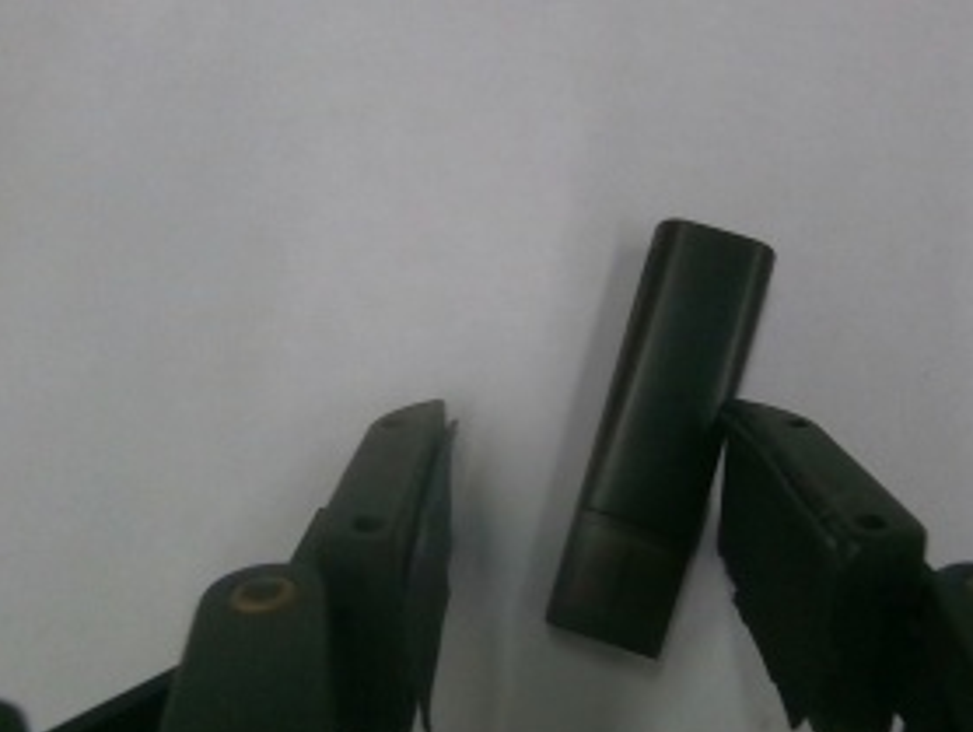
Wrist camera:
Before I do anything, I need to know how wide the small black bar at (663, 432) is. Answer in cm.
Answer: 1.6 cm
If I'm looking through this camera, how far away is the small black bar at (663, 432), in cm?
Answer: 10.7 cm
